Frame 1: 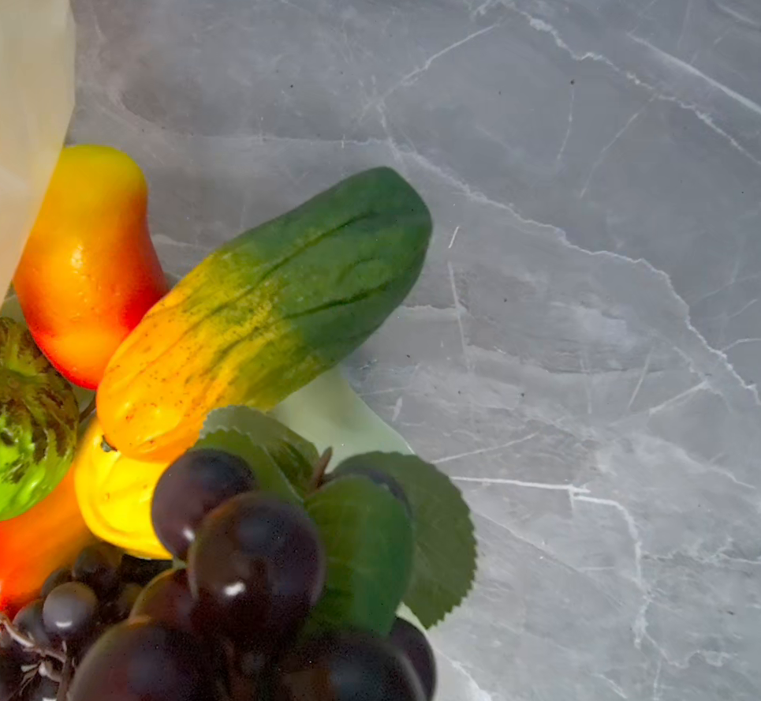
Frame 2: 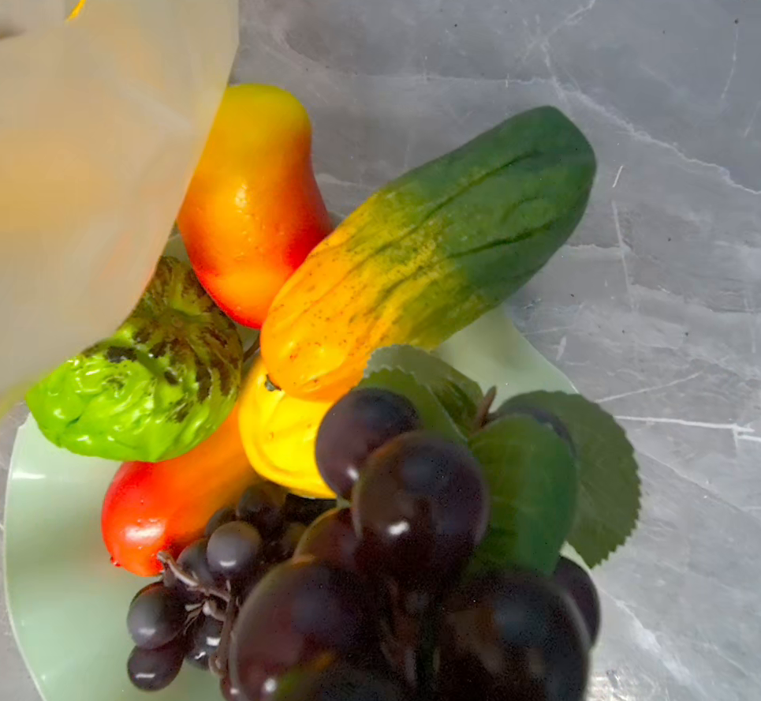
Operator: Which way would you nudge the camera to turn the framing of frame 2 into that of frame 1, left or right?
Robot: right
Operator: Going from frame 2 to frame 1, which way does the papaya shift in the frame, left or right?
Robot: left
